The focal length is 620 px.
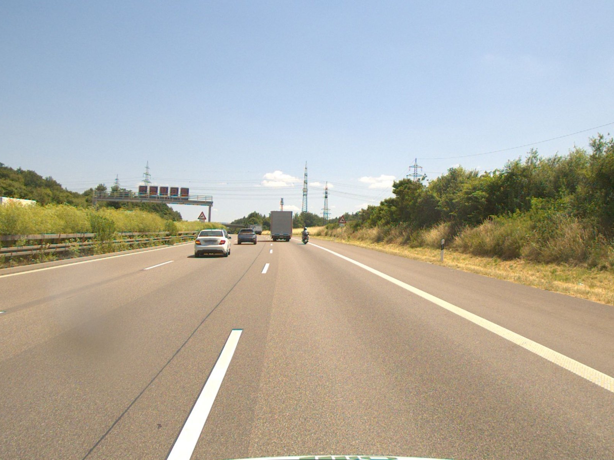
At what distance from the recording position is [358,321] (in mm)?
10338

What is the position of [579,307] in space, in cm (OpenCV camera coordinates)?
(543, 148, 1230)

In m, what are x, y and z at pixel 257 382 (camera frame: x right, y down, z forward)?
(-0.50, 1.46, 6.23)

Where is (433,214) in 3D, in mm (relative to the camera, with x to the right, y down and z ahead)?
(10159, -1165, 49730)

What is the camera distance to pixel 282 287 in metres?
16.3

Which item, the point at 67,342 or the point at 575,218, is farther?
the point at 575,218

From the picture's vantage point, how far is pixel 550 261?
23.9m

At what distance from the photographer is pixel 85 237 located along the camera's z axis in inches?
1227

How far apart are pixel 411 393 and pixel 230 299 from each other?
803 cm

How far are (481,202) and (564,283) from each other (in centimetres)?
2083

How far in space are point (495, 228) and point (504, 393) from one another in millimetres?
29055

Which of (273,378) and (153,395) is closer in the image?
(153,395)

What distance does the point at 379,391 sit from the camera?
5.93 meters

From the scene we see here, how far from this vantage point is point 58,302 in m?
13.0

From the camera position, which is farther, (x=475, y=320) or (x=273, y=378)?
(x=475, y=320)

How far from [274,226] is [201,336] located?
6396 centimetres

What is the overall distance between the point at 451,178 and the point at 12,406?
45499 millimetres

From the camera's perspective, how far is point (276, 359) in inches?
286

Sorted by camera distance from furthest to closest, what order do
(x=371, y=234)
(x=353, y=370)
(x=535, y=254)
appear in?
(x=371, y=234) → (x=535, y=254) → (x=353, y=370)

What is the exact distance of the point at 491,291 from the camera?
15.6 m

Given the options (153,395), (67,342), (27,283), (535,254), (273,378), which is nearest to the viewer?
(153,395)

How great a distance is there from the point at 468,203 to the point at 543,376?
34420 millimetres

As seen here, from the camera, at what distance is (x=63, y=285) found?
1725 centimetres
